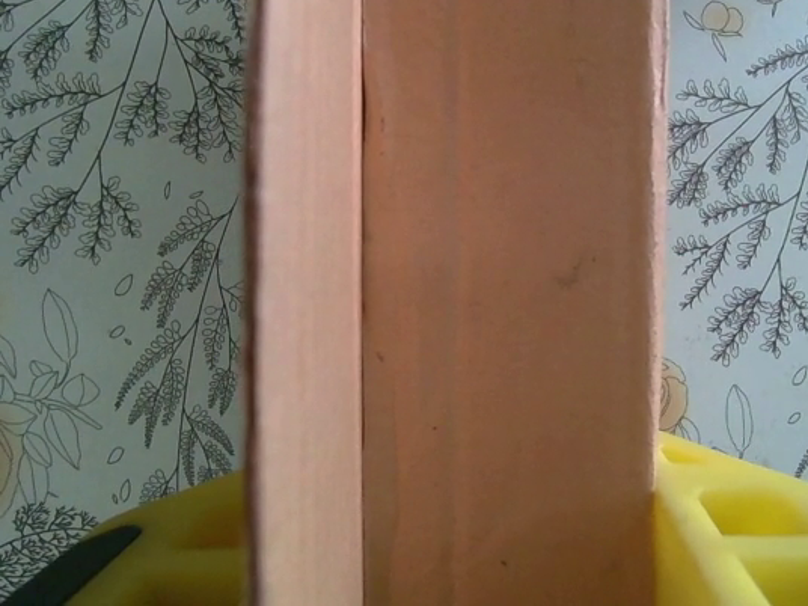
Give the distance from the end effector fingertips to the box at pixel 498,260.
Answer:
43 mm.
